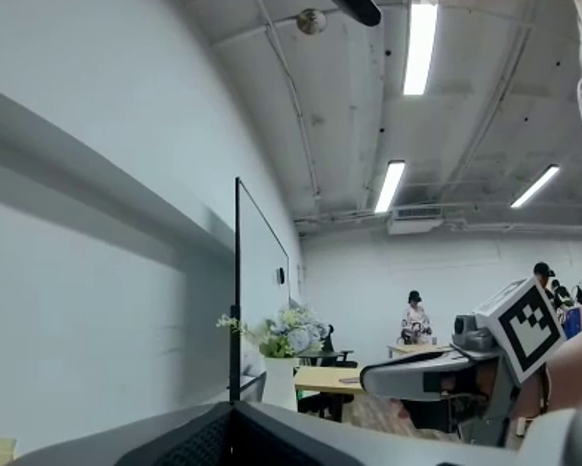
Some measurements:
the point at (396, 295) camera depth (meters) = 4.66
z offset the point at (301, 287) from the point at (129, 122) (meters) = 3.96
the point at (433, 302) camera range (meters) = 4.47
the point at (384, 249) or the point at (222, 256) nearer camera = point at (222, 256)
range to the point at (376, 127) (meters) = 3.06
